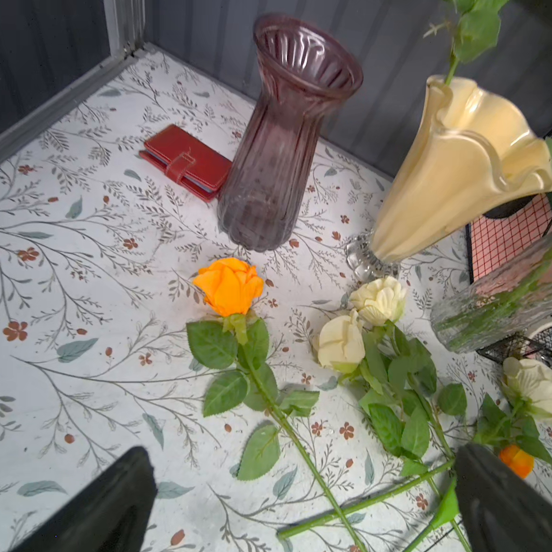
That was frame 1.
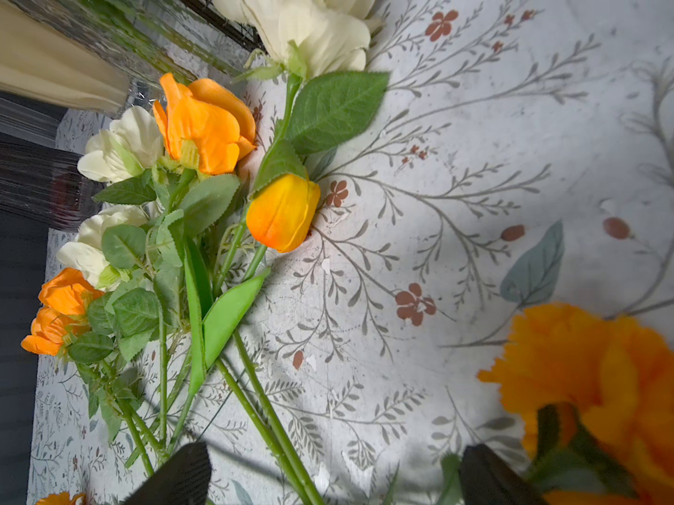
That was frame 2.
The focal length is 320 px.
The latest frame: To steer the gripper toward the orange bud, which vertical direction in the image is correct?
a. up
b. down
a
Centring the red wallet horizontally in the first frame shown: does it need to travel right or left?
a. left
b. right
b
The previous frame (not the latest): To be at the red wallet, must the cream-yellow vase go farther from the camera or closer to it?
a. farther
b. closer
a
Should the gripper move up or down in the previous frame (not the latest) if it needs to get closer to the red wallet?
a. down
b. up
b
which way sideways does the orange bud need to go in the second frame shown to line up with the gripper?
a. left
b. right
b
